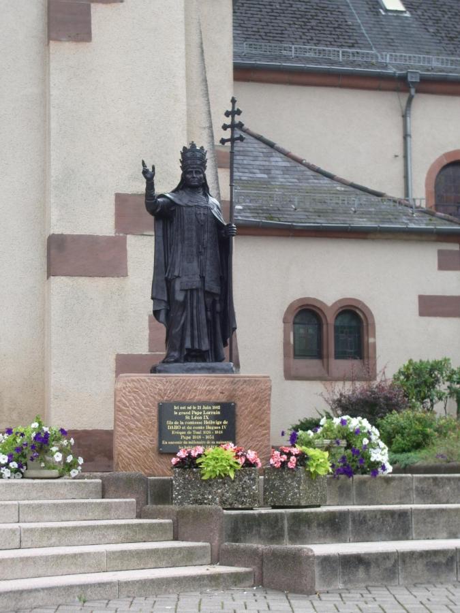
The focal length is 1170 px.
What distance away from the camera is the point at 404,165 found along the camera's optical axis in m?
23.9

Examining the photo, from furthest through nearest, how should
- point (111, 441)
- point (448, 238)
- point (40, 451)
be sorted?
point (448, 238)
point (111, 441)
point (40, 451)

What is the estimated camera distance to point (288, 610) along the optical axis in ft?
27.5

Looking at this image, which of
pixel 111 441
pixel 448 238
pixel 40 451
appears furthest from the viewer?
pixel 448 238

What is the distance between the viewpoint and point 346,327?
20.7 m

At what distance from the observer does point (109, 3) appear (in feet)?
50.6

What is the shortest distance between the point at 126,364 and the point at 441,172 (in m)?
11.9

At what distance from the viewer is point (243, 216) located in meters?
19.7

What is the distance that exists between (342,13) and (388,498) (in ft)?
53.3

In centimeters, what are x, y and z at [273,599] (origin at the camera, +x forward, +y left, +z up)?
(886, -33, -223)

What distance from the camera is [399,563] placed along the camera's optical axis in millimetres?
9633

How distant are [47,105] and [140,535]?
7135 mm

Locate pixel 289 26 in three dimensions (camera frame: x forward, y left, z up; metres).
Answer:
(24.73, -1.27, 5.95)

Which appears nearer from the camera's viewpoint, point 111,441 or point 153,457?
point 153,457

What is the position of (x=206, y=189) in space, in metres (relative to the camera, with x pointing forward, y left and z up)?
(12.53, 0.25, 1.26)

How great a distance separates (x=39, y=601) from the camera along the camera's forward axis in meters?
8.35

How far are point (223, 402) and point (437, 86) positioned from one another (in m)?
14.4

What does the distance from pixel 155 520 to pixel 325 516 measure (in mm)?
1519

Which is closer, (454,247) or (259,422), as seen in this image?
(259,422)

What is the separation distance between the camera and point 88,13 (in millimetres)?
15328

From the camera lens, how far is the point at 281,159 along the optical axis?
21.6 meters

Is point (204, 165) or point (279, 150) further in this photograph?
point (279, 150)

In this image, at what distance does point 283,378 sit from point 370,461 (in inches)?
324
